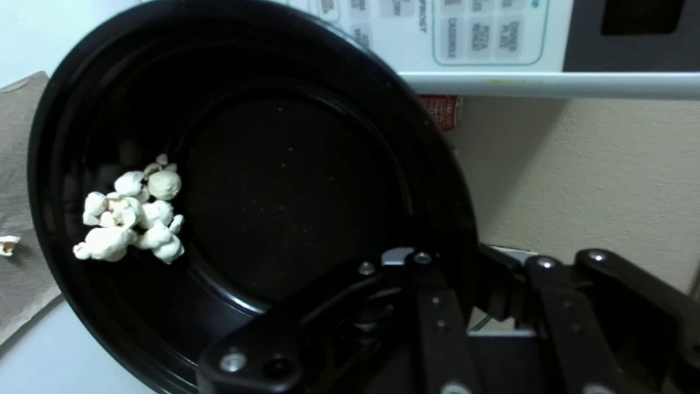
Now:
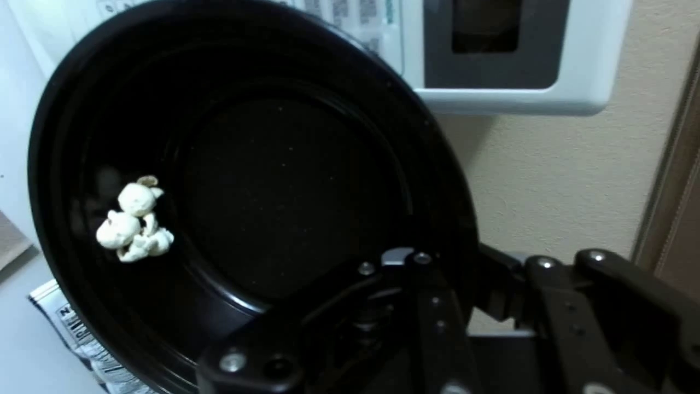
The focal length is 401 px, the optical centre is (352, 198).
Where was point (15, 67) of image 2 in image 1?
hidden
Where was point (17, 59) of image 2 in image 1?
hidden
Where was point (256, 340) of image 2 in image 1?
on the gripper
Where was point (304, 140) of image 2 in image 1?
moved
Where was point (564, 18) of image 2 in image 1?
out of view
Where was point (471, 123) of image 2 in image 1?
[535, 117]
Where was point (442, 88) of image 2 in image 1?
[583, 72]
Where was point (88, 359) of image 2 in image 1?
hidden
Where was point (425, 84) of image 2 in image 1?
[565, 68]
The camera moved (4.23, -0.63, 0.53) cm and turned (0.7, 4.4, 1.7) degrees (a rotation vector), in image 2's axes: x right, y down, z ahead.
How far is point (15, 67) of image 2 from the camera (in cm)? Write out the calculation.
Same point in image 1: hidden, so can't triangulate
Depth by eye: about 24.2 cm
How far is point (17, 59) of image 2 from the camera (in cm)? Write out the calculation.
Same point in image 1: hidden, so can't triangulate
Depth by eye: about 24.3 cm
